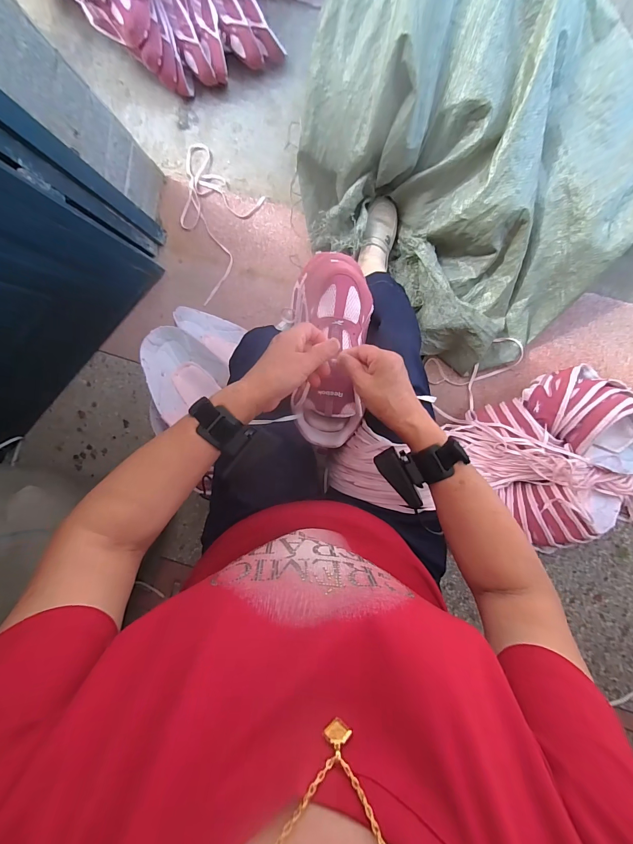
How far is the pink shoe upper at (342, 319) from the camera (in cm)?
47.8
